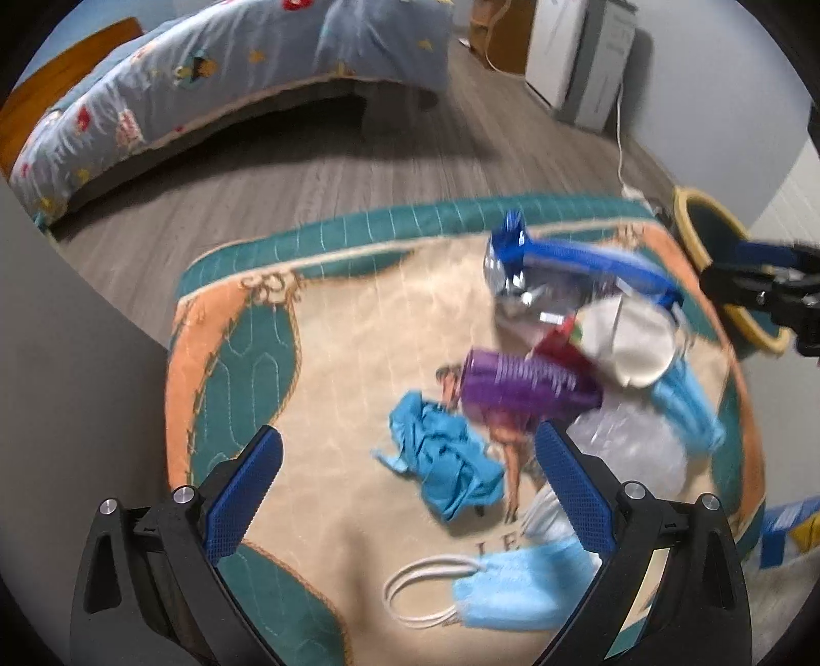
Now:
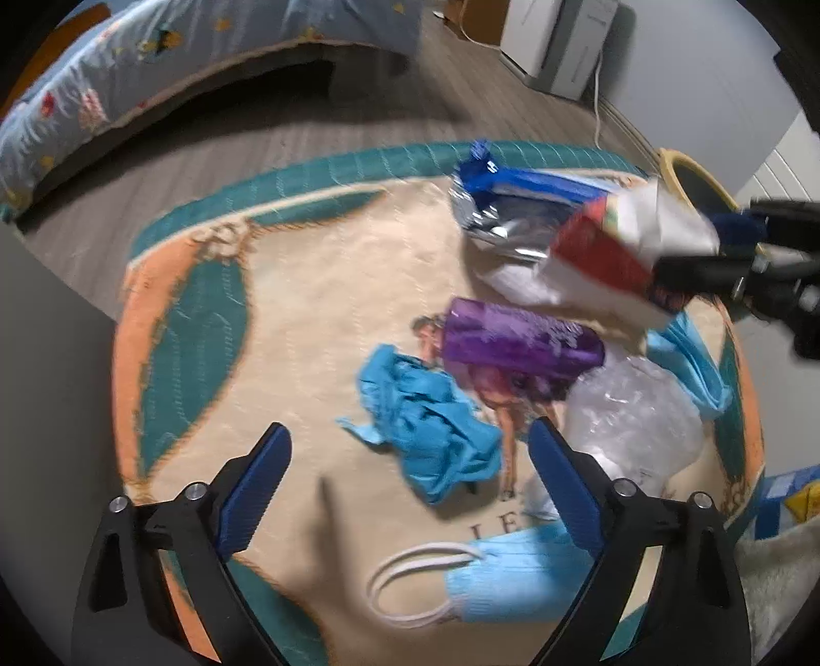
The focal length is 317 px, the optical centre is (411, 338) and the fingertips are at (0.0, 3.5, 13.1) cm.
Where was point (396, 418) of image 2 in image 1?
[418, 451]
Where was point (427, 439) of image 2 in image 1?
[442, 469]
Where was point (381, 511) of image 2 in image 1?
[402, 527]
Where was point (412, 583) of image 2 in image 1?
[424, 589]
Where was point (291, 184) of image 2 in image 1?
[332, 239]
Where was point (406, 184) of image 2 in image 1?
[435, 243]
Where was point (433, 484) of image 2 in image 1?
[446, 506]
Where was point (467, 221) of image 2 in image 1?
[498, 288]
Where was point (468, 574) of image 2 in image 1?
[471, 583]
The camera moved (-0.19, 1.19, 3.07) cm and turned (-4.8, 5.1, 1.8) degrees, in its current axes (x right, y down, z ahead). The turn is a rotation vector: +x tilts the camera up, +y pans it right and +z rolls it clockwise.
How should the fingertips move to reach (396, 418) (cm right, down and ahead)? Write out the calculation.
Same point in image 1: (418, 451)
Lens distortion: small
Without the rotation = (418, 451) rotated by (4.8, -5.1, -1.8) degrees = (393, 422)
Shift in y = 422 - 418 = 4 px, too small to triangulate
Estimated depth: about 11.9 cm
Right of the camera = (x - centre x) * depth / focal length = (396 - 411) * 11.9 / 317 = -0.6 cm
Down from the camera = (y - centre y) * depth / focal length = (418 - 338) * 11.9 / 317 = 3.0 cm
Offset = (right, down, depth) - fingertips = (-0.6, 3.0, 11.9) - (0.0, 3.5, 13.1) = (-0.6, -0.5, -1.2) cm
If I closed now, would that point be between the fingertips? yes
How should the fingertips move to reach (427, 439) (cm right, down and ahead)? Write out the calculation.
Same point in image 1: (442, 469)
Lens distortion: too large to triangulate
Estimated depth: about 11.2 cm
Right of the camera = (x - centre x) * depth / focal length = (427 - 411) * 11.2 / 317 = 0.6 cm
Down from the camera = (y - centre y) * depth / focal length = (439 - 338) * 11.2 / 317 = 3.6 cm
Offset = (right, down, depth) - fingertips = (0.6, 3.6, 11.2) - (0.0, 3.5, 13.1) = (0.6, 0.1, -1.9) cm
If I closed now, would that point be between the fingertips? yes
